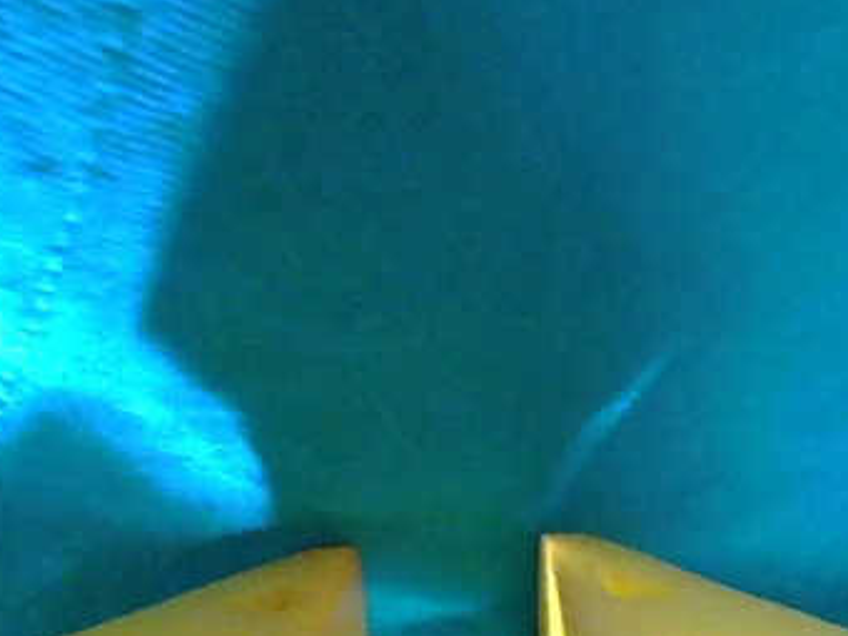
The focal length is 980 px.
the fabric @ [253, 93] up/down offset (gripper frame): 4.8 cm up
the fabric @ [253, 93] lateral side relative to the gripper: left
